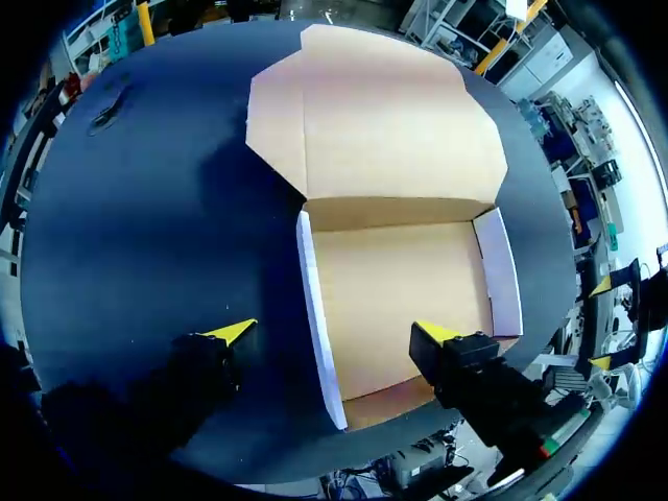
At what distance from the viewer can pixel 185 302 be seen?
0.430 feet

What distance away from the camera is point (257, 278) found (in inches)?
5.87

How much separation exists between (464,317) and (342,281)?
0.130 meters

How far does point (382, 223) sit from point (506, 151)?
330 mm

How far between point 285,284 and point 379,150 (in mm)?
113

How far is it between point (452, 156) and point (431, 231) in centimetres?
7.2

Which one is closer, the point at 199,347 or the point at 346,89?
the point at 199,347

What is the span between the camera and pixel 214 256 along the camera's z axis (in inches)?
5.70

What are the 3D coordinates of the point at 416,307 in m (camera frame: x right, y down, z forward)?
(0.068, 0.052, 0.170)

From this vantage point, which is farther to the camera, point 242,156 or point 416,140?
point 242,156

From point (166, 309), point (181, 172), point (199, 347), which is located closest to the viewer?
point (199, 347)

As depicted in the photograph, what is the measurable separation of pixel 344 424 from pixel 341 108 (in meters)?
0.200

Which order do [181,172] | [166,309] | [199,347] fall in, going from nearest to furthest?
[199,347] → [166,309] → [181,172]

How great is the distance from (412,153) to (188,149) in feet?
0.635

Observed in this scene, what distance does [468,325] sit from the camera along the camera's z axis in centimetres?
17.9

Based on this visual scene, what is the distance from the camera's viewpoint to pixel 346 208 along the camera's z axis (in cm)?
14.4

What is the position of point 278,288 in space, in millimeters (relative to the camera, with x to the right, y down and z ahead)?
(-41, 31, 151)

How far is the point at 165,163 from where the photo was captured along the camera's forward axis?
0.148 m

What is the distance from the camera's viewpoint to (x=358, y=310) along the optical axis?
0.159 metres

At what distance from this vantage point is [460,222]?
20.4 centimetres

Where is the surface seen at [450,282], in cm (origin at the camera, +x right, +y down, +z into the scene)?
(10.7, 3.5, 18.4)

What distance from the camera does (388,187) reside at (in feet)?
0.454
